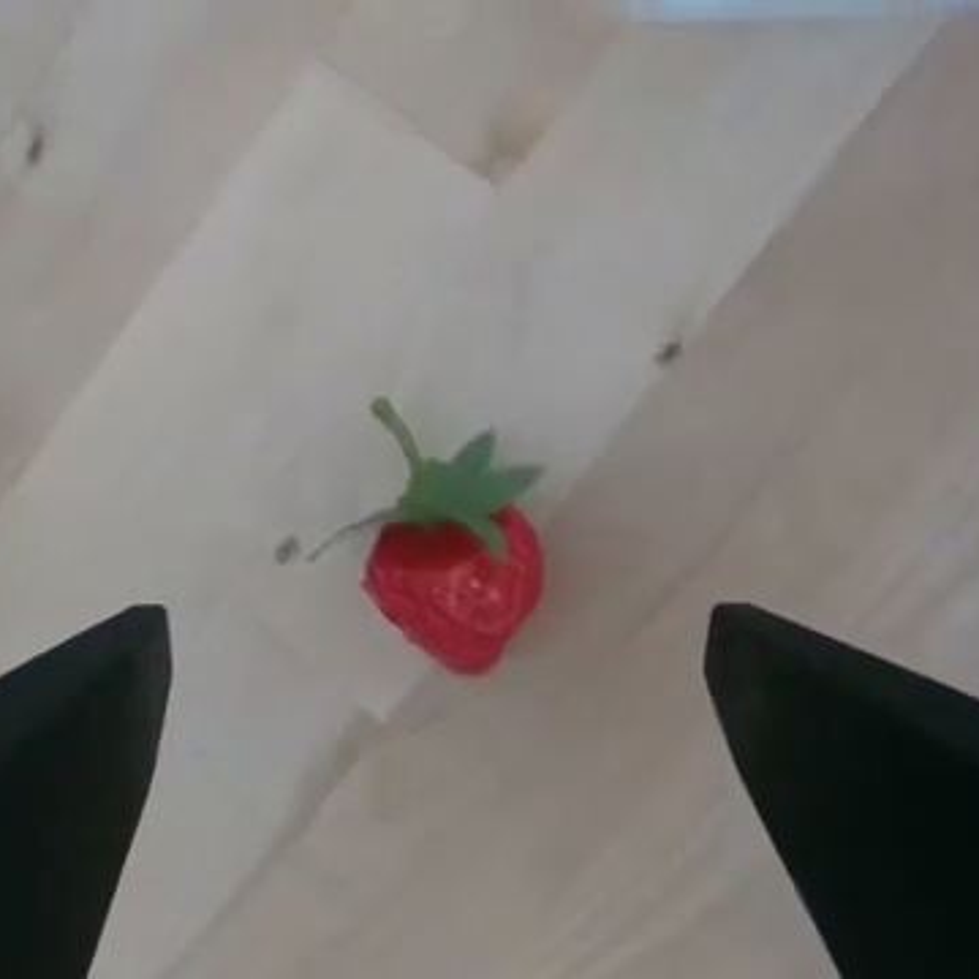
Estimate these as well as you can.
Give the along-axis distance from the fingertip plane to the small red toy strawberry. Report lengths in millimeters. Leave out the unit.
40
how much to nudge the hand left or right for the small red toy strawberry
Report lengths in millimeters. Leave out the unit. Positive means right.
5
